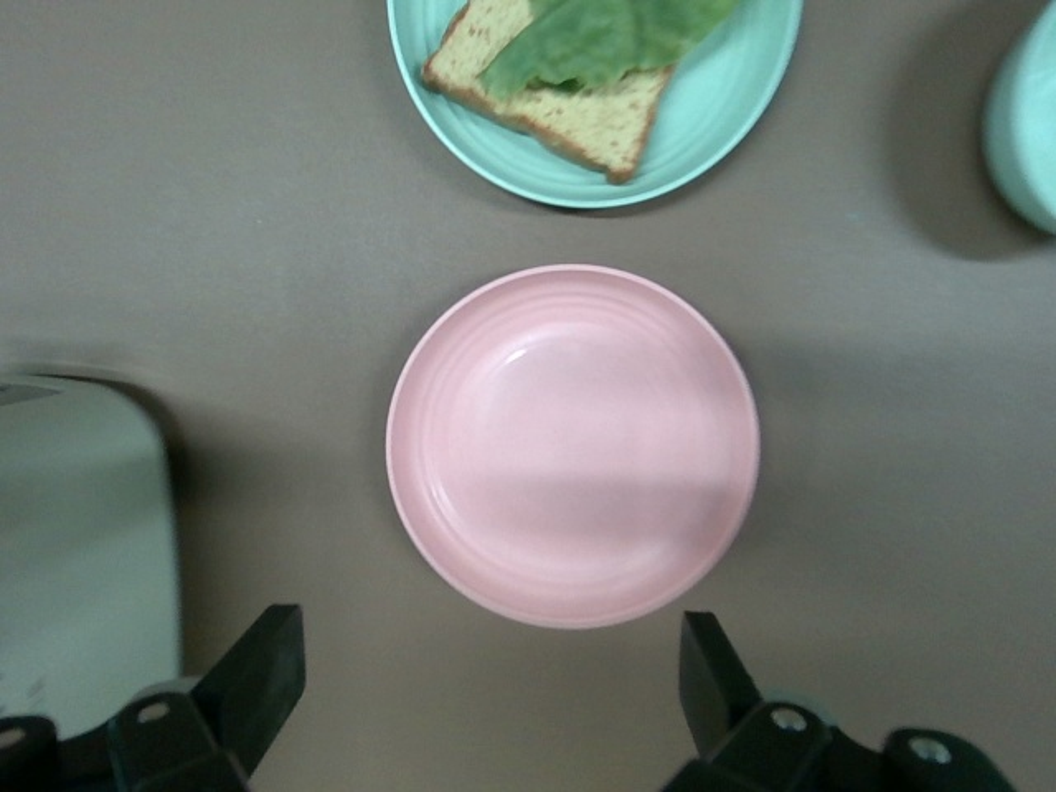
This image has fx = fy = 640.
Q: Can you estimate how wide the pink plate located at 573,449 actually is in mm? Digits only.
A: 203
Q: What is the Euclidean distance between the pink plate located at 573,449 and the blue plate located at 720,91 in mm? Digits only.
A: 203
